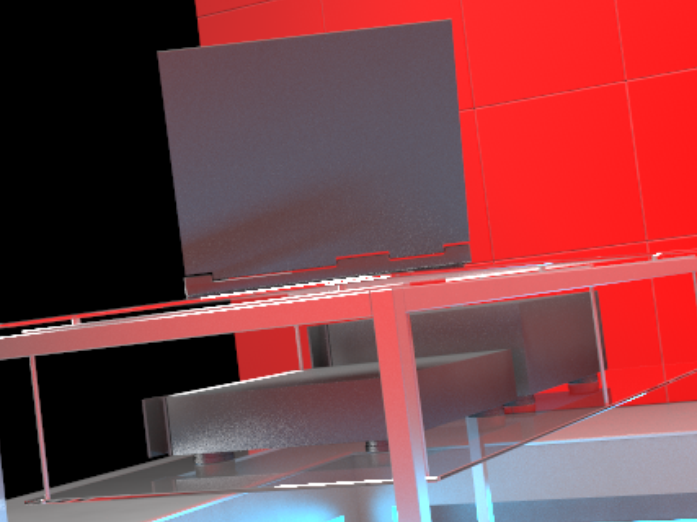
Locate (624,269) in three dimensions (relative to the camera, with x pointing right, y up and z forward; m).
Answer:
(0.41, -0.01, 2.18)

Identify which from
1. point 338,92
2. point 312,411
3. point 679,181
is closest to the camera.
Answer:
point 338,92

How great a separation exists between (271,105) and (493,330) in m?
0.71

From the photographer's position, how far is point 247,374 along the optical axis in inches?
201

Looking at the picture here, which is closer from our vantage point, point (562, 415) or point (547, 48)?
point (562, 415)

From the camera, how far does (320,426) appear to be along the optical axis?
1800 mm

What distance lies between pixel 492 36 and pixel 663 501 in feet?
5.33

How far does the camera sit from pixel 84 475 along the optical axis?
4.24m

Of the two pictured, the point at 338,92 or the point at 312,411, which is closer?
the point at 338,92

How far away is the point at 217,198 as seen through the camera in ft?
5.48

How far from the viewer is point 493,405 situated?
2054 mm

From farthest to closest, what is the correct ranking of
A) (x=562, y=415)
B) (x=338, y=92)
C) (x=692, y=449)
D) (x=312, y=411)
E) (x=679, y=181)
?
(x=679, y=181)
(x=692, y=449)
(x=562, y=415)
(x=312, y=411)
(x=338, y=92)

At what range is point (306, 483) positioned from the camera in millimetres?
1549

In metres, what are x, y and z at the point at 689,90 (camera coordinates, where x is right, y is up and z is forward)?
(1.03, 0.52, 4.41)

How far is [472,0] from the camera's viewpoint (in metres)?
4.70

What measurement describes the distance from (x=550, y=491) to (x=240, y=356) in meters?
1.62

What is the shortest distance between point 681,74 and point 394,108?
2.94 m

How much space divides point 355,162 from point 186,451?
18.5 inches

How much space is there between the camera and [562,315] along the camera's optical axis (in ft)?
7.84

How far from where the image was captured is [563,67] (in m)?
4.58

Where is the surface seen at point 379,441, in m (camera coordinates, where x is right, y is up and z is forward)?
(0.04, -0.22, 1.78)

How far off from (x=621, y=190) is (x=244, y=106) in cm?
301

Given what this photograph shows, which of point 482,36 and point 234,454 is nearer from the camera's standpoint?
point 234,454
